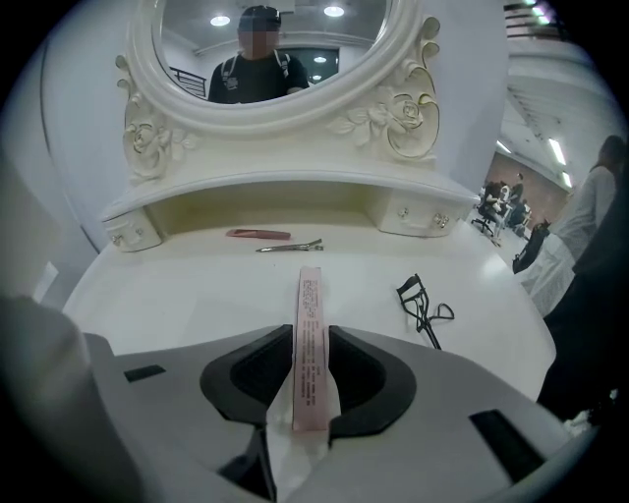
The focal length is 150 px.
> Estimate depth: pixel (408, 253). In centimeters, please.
18.8 centimeters
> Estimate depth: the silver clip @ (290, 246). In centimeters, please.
19.6 centimeters
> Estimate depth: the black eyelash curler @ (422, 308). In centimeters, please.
11.2 centimeters
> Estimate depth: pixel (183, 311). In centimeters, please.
12.1 centimeters
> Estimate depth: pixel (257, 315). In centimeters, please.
12.6 centimeters
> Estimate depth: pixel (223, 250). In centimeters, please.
19.2 centimeters
